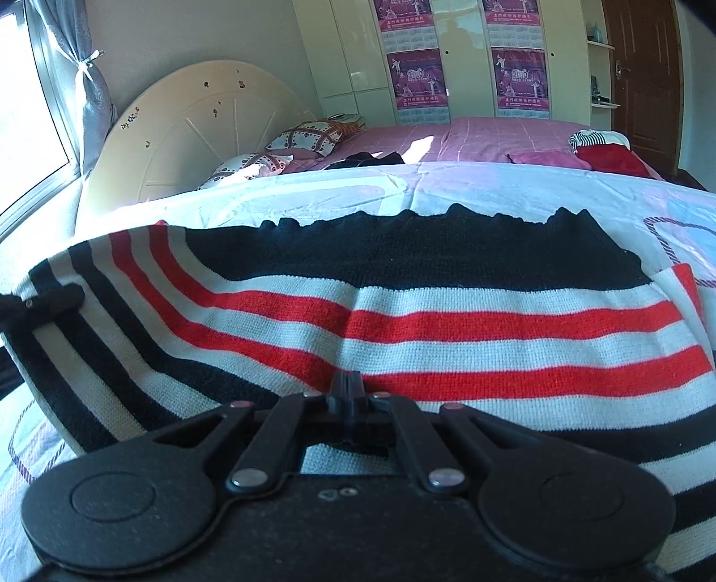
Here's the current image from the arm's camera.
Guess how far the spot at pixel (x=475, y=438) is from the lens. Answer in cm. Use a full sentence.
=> Relative to the camera, the spot at pixel (x=475, y=438) sits at a depth of 7 cm.
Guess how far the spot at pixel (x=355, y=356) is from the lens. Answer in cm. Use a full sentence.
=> Relative to the camera, the spot at pixel (x=355, y=356) sits at a depth of 16 cm.
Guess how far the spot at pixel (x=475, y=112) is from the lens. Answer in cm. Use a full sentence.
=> Relative to the camera, the spot at pixel (x=475, y=112) sits at a depth of 202 cm.
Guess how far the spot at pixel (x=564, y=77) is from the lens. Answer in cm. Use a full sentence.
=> Relative to the camera, the spot at pixel (x=564, y=77) sits at a depth of 156 cm.
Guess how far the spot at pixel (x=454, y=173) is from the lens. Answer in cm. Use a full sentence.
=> Relative to the camera, the spot at pixel (x=454, y=173) sits at a depth of 36 cm.
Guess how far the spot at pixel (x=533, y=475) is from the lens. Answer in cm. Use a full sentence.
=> Relative to the camera, the spot at pixel (x=533, y=475) sits at a depth of 5 cm.
